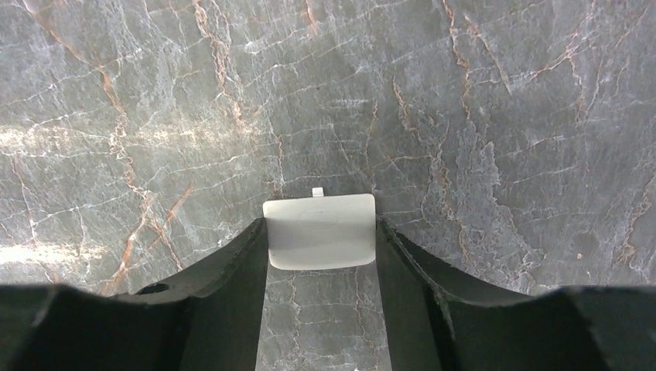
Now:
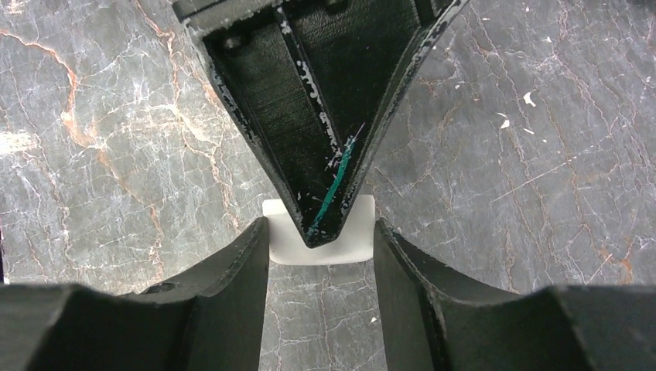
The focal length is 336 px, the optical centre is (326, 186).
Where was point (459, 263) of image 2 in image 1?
[564, 202]
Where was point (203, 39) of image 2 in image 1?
moved
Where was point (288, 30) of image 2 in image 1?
moved
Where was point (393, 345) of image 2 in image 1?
on the gripper
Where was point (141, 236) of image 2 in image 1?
[94, 117]
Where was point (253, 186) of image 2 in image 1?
[265, 50]
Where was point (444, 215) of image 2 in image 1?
[569, 130]
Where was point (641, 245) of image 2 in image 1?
out of view
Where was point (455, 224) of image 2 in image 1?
[580, 146]
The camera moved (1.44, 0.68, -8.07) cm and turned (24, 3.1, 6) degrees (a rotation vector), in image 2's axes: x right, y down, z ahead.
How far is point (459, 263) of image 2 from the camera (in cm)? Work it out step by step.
Same point in image 1: (564, 202)
Lens distortion: small
Without the rotation = (564, 202) rotated by (-24, -3.1, -6) degrees = (567, 324)
Parallax in x = 567 - 459 = 108 px
Pixels from centre = 567 - 326 = 241 px
Depth = (focal length * move right - pixels from centre * move ahead) / parallax = (336 * 1.44 - 241 * (-8.07)) / 108 = (483.84 - (-1944.87)) / 108 = 2428.71 / 108 = 22.5 cm
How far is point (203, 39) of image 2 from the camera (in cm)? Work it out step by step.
Same point in image 1: it moved, so can't triangulate
Estimated depth ≈ 8.2 cm
